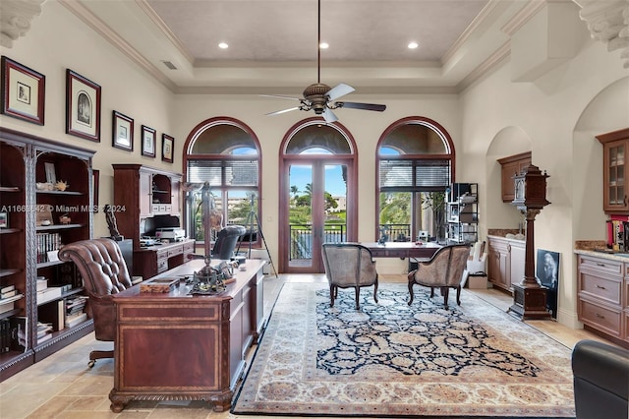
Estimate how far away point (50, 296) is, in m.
3.512
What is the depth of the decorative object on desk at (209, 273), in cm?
265.4
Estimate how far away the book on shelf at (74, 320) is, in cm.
391.3
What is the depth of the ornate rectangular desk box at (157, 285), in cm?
260.4
